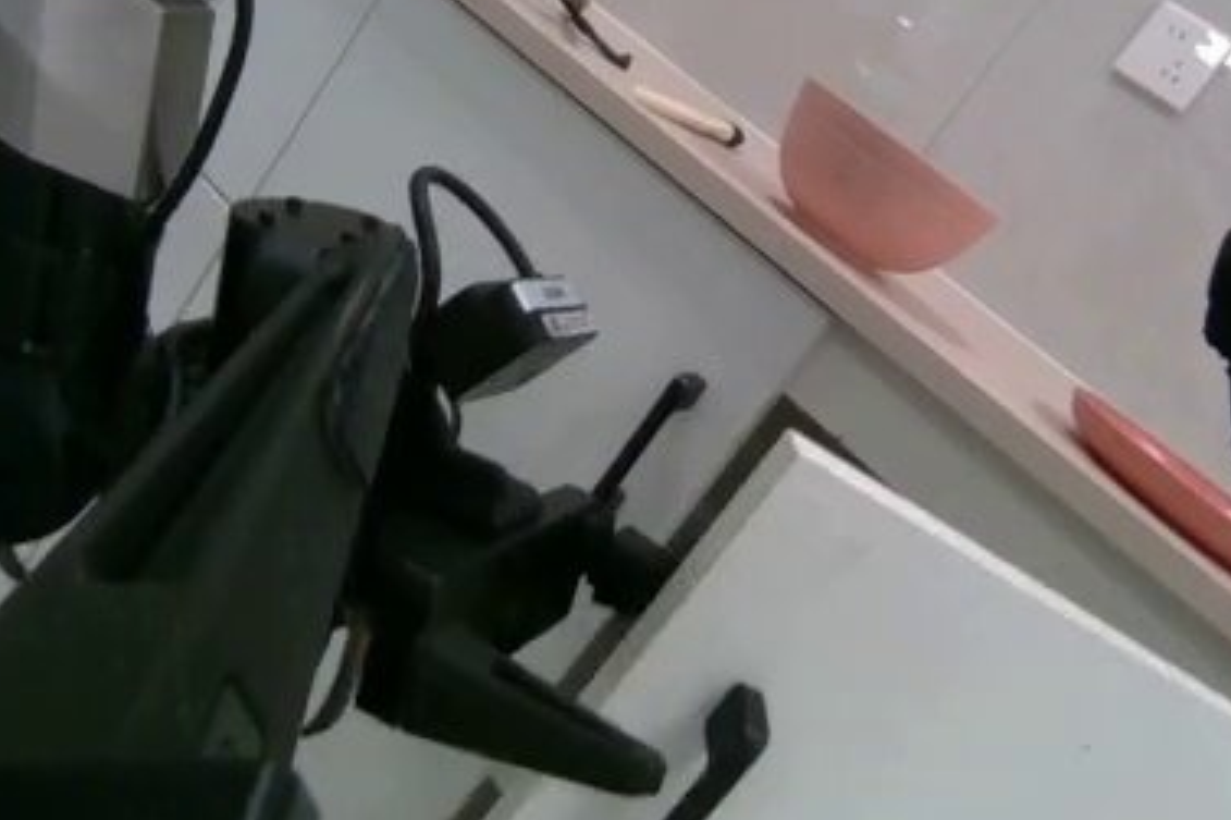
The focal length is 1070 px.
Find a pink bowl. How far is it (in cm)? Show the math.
Location: (886, 210)
Edge pixels: (785, 136), (951, 258)
Apparent size = sqrt((951 - 785)^2 + (258 - 136)^2) = 206 px
True size ≈ 12.1 cm
Depth = focal length * true size / apparent size = 1070 * 12.1 / 206 = 62.8 cm
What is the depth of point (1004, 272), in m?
1.122
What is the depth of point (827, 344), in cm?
56.7
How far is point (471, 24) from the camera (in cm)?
68.2
